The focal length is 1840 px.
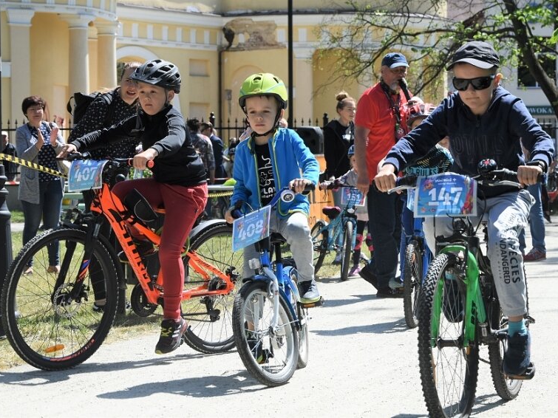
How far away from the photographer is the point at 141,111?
1211cm

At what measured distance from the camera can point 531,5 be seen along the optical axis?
42.1 m

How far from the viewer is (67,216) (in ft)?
82.6

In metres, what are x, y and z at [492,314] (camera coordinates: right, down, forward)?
(1.07, 0.53, 9.19)

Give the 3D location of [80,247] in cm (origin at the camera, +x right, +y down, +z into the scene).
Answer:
(-125, 24, 1150)

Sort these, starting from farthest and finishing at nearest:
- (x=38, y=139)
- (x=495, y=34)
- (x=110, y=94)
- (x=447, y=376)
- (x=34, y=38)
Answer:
(x=34, y=38)
(x=495, y=34)
(x=38, y=139)
(x=110, y=94)
(x=447, y=376)

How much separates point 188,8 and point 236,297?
5589 centimetres

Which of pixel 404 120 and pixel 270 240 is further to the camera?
pixel 404 120

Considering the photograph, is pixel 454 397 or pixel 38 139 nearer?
pixel 454 397

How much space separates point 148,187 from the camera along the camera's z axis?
1185cm

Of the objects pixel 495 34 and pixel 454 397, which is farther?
pixel 495 34

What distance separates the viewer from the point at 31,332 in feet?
37.2

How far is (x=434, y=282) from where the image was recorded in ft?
28.0

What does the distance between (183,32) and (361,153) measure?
164 ft

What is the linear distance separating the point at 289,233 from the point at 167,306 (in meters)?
1.08

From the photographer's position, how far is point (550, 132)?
161 feet

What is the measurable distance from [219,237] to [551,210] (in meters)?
24.7

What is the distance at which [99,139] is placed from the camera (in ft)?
40.5

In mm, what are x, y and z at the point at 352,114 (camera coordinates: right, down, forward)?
(914, -1187, 22942)

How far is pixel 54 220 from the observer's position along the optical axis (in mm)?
20287

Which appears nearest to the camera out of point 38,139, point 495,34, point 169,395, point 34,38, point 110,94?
point 169,395

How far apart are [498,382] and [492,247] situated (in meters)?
0.93

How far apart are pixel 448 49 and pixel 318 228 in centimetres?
2443
